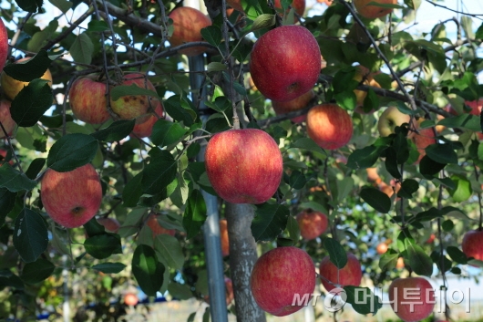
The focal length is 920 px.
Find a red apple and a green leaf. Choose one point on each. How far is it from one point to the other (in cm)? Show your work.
Red apple: at (243, 165), depth: about 105.7 cm
Green leaf: at (30, 235), depth: about 110.2 cm
Gap in the image plane: about 26.9 cm
Depth gap = 110.2 - 105.7 = 4.5 cm
Total distance = sqrt(gap in the image plane^2 + depth gap^2) = sqrt(26.9^2 + 4.5^2) = 27.3 cm
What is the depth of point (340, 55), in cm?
159.9
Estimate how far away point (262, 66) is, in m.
1.166
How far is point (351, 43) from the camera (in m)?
1.559
